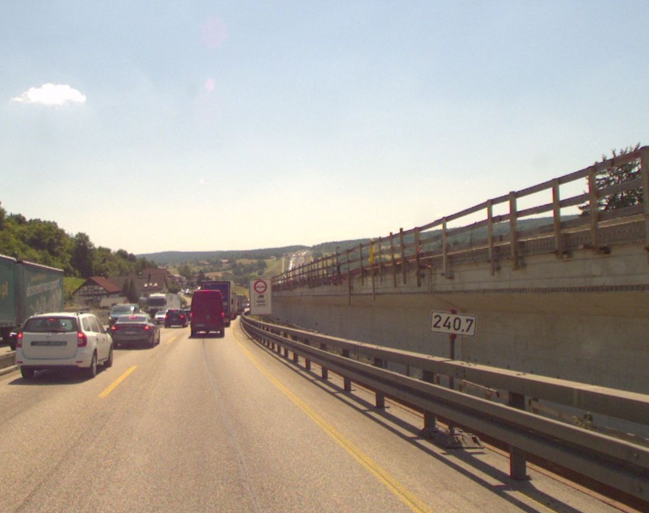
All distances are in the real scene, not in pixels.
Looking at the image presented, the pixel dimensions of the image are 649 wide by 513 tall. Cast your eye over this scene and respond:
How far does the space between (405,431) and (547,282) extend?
25.3 feet

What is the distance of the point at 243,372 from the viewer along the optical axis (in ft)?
46.4

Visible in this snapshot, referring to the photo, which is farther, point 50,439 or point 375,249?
point 375,249

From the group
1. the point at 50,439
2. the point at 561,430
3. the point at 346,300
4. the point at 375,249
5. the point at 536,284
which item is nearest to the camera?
the point at 561,430

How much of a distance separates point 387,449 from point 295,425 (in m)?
1.62

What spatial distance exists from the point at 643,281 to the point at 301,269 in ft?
105

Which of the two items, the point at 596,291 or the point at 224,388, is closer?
the point at 224,388

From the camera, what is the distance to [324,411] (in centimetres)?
893

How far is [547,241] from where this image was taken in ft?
46.8

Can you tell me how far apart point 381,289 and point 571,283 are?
1224 cm

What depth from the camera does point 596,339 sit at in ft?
47.4

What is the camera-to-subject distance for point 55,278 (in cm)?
3136

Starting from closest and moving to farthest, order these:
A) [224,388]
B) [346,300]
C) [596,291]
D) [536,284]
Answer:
[224,388] → [596,291] → [536,284] → [346,300]

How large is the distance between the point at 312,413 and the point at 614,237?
22.5 ft

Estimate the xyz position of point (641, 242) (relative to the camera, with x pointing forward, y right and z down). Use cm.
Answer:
(1168, 515, -17)

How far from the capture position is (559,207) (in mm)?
13488

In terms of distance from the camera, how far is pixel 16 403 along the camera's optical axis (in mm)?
8794

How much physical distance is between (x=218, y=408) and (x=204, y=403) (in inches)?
17.5

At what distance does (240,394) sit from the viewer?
10445 millimetres

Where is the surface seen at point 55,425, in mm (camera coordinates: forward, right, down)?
(7156, -3587, 2210)

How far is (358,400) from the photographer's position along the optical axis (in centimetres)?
1026

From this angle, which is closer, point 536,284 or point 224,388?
point 224,388

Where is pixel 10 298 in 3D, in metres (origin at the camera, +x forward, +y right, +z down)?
(24.12, -14.10, 1.75)
